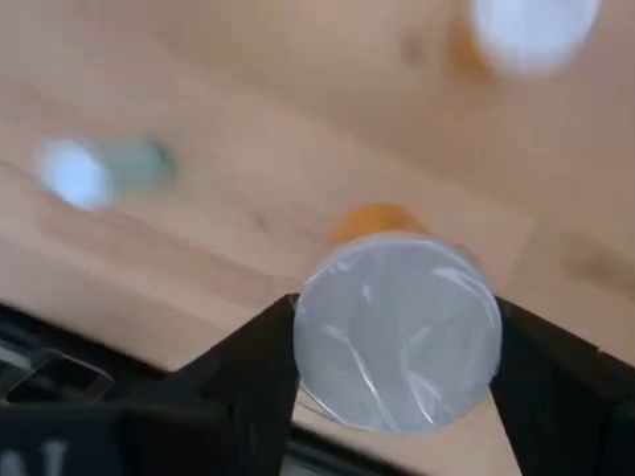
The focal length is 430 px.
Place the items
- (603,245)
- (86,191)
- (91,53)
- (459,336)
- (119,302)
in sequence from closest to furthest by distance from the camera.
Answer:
(459,336)
(86,191)
(603,245)
(91,53)
(119,302)

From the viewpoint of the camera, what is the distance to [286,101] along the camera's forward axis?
0.235 m

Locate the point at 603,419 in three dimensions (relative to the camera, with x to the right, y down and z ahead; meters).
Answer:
(0.041, 0.026, 0.057)

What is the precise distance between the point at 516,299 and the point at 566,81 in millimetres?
122

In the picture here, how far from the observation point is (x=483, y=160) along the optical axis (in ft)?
0.737

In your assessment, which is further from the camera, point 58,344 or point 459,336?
point 58,344

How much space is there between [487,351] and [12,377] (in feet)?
0.954

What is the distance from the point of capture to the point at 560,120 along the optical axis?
213 mm

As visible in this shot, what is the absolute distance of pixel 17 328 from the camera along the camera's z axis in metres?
0.302

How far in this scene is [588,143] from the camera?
0.213m

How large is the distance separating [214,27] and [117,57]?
0.194 ft

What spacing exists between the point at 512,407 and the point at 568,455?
0.059 ft

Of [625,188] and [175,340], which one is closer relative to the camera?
[625,188]

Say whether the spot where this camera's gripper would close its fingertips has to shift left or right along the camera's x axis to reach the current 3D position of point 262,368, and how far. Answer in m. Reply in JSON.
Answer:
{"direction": "left", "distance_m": 0.029}

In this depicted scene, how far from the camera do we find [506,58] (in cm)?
15.2

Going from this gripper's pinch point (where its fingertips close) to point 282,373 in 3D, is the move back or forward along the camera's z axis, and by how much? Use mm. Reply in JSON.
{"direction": "back", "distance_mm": 28}

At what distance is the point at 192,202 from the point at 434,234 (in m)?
0.143

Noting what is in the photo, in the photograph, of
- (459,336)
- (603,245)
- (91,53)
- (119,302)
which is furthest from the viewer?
(119,302)

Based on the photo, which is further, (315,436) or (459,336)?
(315,436)

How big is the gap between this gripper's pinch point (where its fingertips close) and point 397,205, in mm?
138

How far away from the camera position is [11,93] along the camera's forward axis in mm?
262

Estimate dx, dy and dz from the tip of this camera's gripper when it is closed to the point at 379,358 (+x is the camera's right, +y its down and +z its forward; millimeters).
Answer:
(-7, 7, -19)

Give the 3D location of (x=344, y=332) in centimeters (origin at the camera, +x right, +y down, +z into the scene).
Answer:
(0.6, 2.0, 8.9)

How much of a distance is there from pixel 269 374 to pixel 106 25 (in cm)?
24.4

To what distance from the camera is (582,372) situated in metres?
0.063

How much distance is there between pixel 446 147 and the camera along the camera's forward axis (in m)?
0.227

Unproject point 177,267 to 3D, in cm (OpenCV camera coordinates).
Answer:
(-8.6, 1.8, 27.3)
